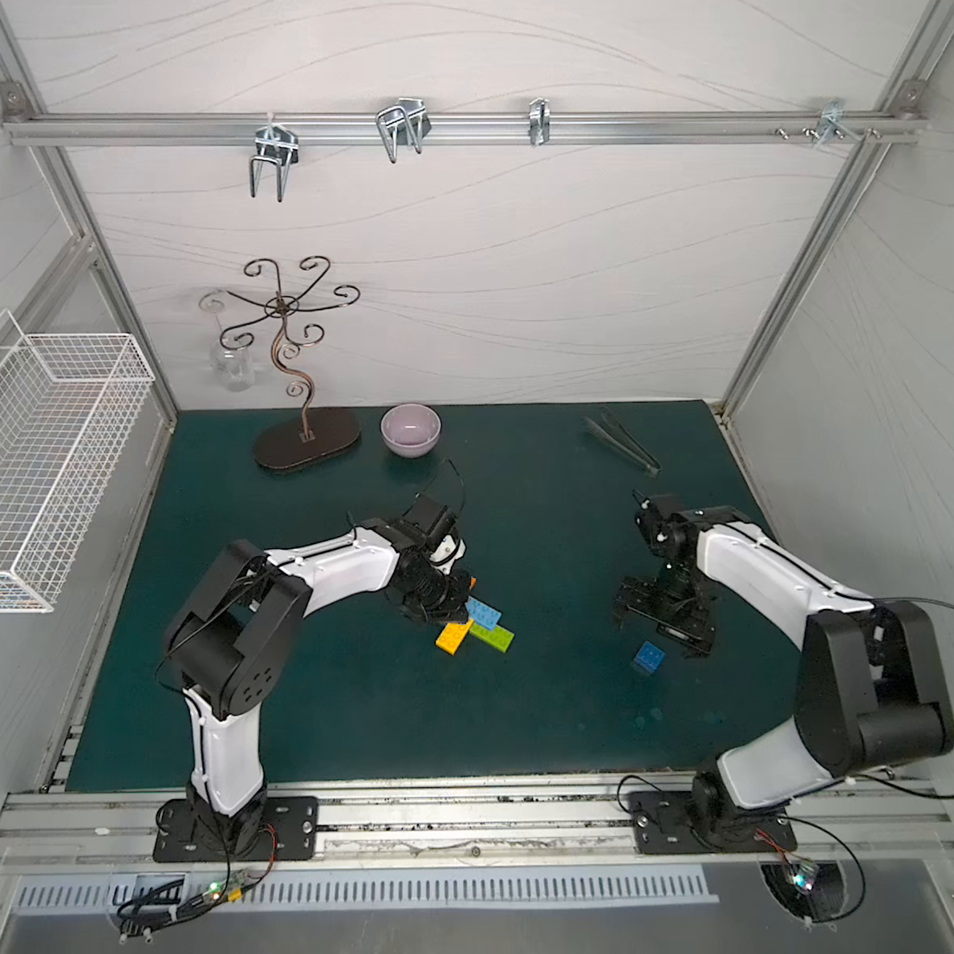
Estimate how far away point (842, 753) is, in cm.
45.8
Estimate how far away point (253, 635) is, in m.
0.50
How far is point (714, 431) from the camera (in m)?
1.22
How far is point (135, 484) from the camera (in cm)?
115.7
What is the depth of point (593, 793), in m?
0.79
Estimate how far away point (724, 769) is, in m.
0.66
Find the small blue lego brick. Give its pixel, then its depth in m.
(649, 656), 0.886 m
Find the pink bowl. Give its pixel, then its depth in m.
(409, 431), 1.159 m
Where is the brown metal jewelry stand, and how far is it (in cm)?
(286, 448), 114.3 cm
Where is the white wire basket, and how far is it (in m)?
(53, 421), 0.777 m
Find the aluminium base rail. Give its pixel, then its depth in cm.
(580, 823), 77.2 cm
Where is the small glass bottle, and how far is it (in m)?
(234, 367), 0.996 m
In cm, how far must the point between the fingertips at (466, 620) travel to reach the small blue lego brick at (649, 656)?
28.0
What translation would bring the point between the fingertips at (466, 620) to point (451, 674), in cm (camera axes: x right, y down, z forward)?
-2.4, 7.6, -2.0
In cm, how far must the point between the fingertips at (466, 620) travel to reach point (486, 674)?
8.4
